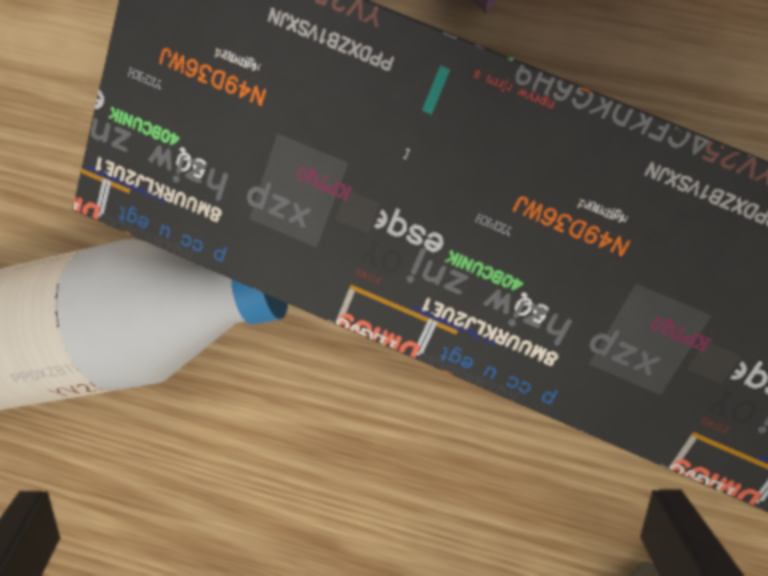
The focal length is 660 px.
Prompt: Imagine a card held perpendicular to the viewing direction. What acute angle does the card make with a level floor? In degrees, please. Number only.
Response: 20

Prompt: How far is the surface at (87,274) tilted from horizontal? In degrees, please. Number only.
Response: 51

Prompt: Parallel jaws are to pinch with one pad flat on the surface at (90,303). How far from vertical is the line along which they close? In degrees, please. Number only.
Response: 27

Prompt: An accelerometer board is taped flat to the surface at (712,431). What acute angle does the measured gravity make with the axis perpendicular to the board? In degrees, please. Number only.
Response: 0

